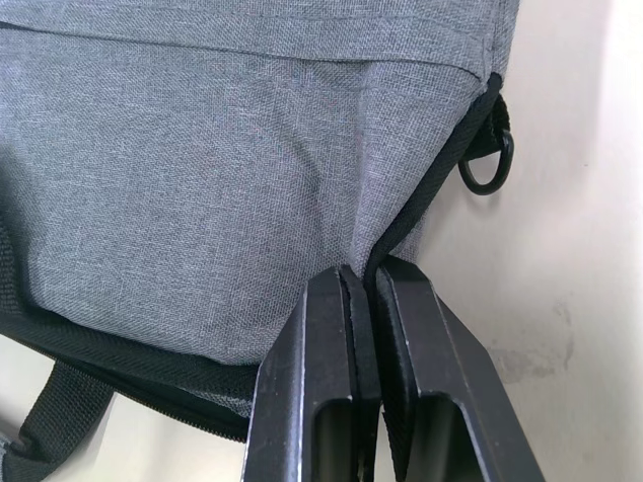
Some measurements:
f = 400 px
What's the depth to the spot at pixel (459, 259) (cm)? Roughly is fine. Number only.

11

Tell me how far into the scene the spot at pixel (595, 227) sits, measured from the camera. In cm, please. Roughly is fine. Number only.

10

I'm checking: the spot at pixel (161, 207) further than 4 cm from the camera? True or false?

true

